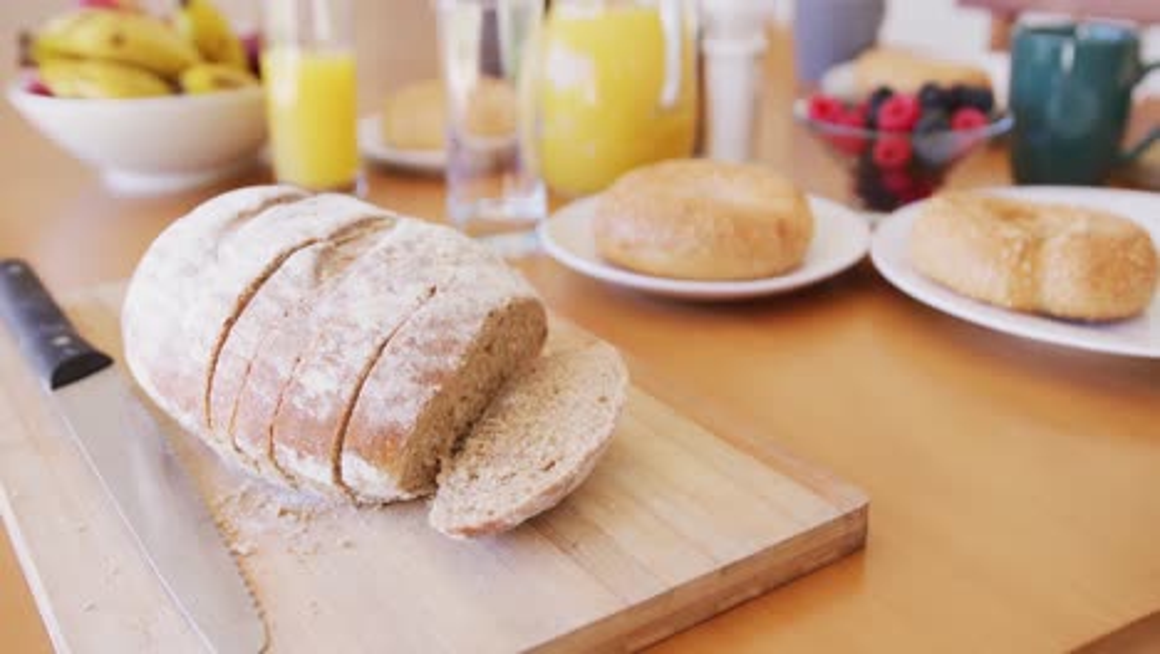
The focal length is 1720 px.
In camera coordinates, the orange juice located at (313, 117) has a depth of 1.210 meters.
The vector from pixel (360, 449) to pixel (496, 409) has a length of 0.079 meters.
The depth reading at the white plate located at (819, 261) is 1.058 meters.
